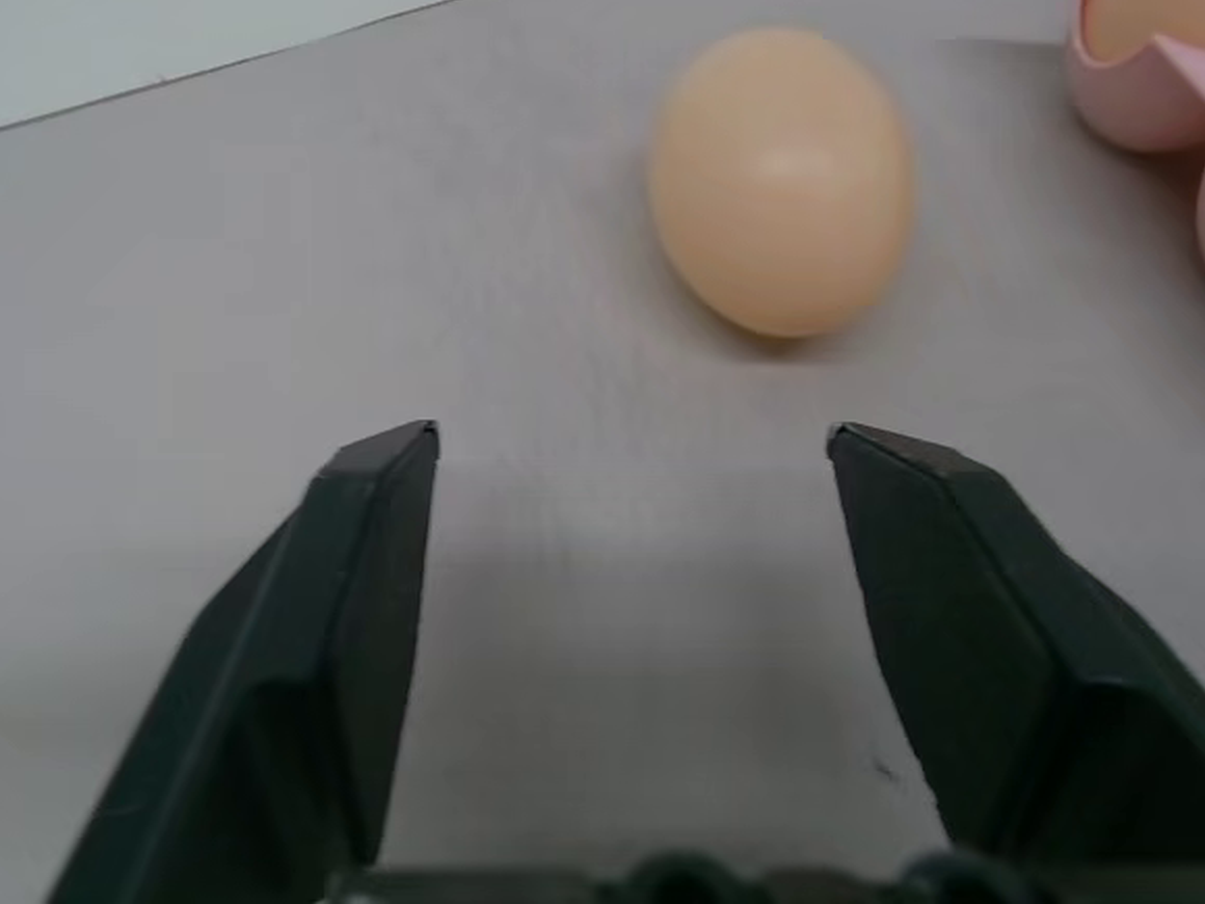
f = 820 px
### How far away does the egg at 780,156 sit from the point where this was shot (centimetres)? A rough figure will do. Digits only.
11

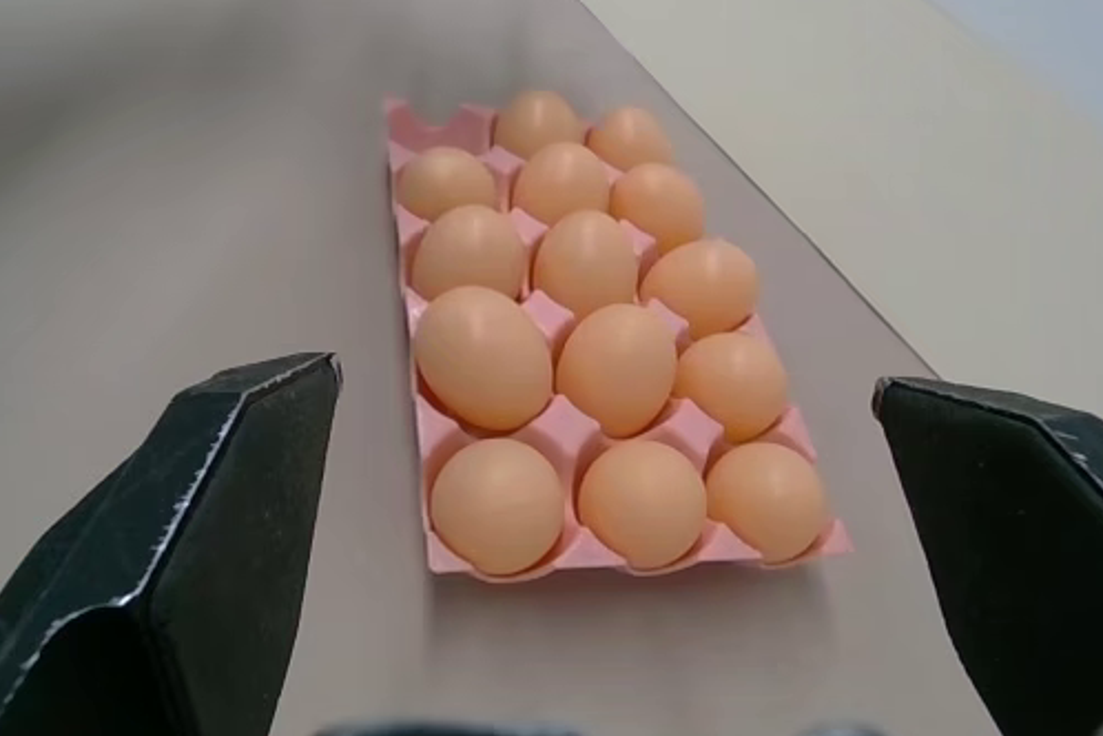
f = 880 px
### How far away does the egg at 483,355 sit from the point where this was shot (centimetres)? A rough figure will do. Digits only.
27

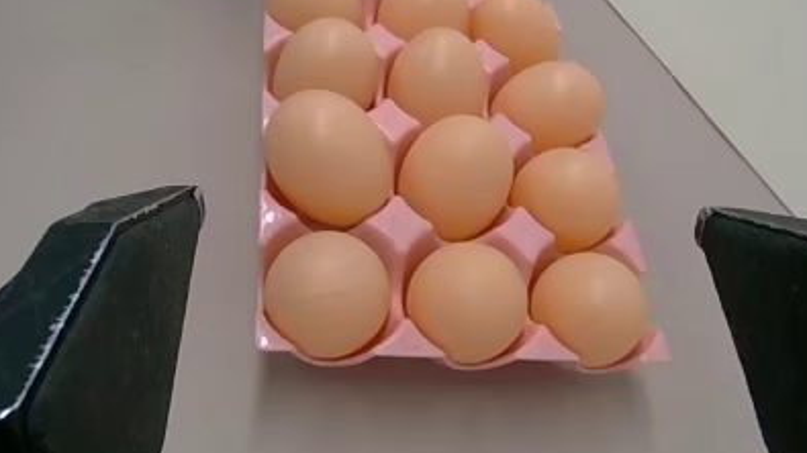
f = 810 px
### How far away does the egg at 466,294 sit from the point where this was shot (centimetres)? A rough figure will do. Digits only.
25

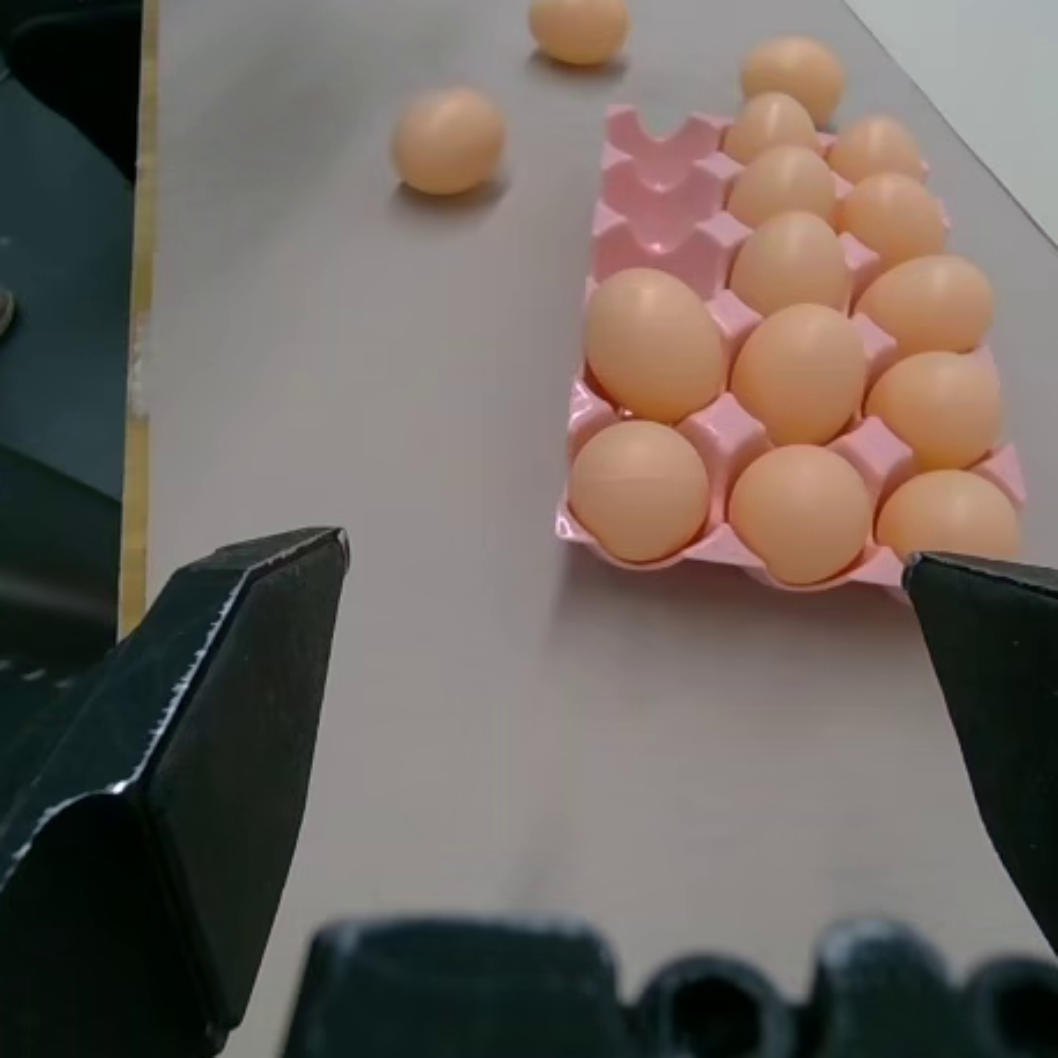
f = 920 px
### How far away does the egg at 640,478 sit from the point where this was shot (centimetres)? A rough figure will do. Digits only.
24

